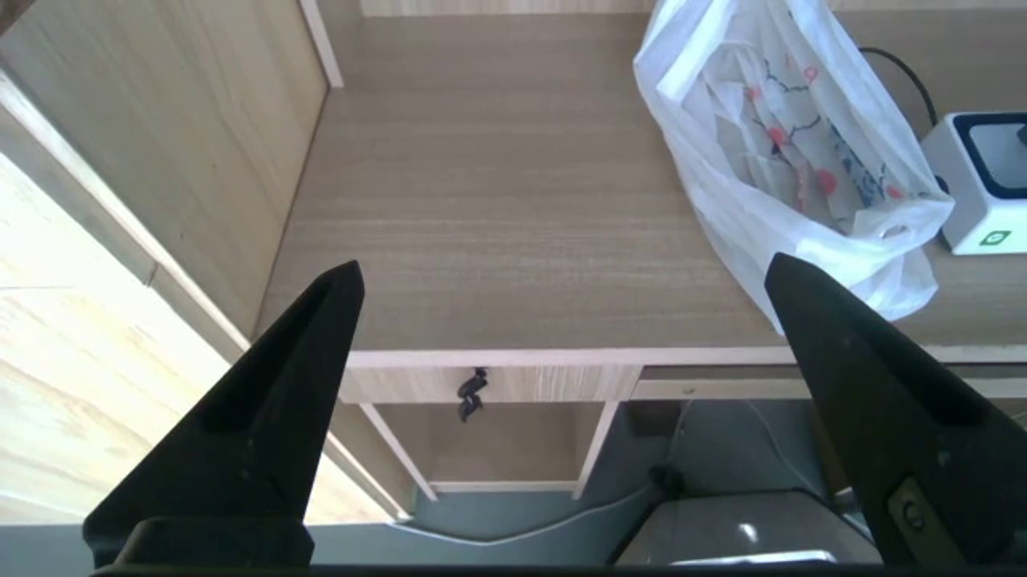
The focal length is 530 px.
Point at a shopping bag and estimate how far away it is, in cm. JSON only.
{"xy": [803, 145], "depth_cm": 49.6}
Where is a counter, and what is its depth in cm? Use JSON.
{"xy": [480, 209], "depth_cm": 47.7}
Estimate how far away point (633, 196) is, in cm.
48.6
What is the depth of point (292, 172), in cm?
48.2
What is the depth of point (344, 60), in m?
0.57
